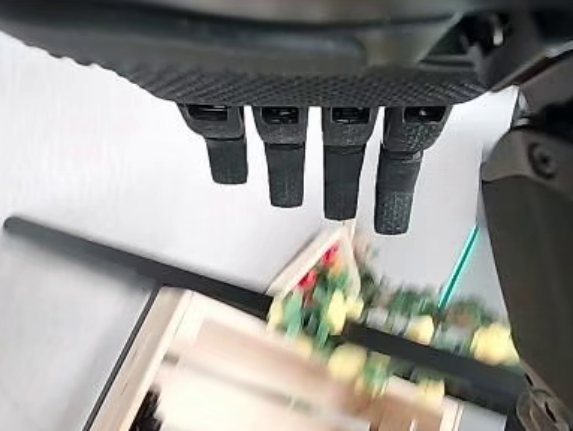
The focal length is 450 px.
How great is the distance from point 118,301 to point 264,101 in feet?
2.672

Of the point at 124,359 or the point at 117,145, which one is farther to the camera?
the point at 117,145

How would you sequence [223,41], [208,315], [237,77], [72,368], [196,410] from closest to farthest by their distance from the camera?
[223,41] → [237,77] → [208,315] → [196,410] → [72,368]

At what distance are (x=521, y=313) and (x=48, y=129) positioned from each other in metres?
0.729

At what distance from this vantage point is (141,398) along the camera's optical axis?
38.2cm

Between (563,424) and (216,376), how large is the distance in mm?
458

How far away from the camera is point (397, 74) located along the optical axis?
73mm

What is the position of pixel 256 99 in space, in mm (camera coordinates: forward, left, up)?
(90, 6, 22)

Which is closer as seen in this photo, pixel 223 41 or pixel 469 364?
pixel 223 41

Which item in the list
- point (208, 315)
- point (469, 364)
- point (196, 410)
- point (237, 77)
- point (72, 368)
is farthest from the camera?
point (72, 368)

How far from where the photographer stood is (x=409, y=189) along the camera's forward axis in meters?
0.143

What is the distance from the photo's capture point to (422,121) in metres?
0.106

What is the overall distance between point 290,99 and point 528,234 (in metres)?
0.048

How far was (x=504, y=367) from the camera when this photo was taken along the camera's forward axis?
322 millimetres

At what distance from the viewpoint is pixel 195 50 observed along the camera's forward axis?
6.1 cm

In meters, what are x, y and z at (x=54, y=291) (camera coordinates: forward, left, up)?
(0.721, 0.361, -0.119)

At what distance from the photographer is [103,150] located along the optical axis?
761 mm

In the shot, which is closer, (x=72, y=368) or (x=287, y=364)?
(x=287, y=364)

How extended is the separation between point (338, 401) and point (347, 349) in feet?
0.711

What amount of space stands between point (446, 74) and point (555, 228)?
0.094 ft

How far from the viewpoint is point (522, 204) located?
68 millimetres

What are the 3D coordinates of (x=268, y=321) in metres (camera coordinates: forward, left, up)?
(0.406, 0.015, -0.096)

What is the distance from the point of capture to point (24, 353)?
693 millimetres
